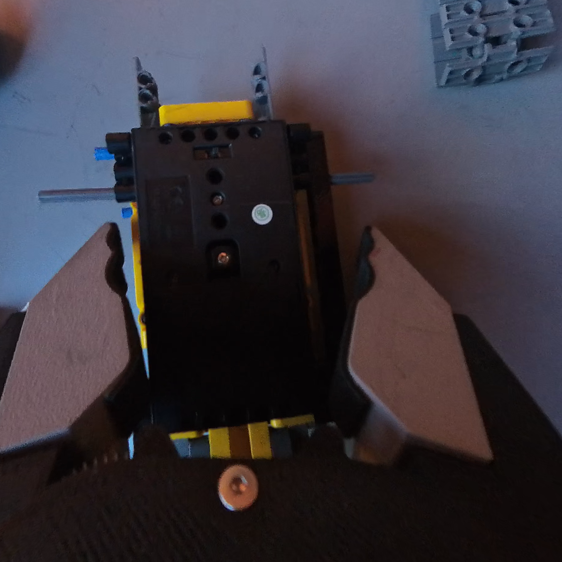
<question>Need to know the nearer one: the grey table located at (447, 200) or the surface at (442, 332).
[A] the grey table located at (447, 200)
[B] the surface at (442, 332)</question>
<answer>[B]</answer>
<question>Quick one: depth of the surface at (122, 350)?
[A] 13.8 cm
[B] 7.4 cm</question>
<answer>[B]</answer>
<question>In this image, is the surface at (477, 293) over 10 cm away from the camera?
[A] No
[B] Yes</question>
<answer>[B]</answer>
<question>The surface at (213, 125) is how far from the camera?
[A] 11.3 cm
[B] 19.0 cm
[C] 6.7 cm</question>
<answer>[A]</answer>
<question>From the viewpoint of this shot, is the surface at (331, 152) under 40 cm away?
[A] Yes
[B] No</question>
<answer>[A]</answer>
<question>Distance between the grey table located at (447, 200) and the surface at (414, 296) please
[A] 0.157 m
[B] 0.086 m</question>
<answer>[B]</answer>
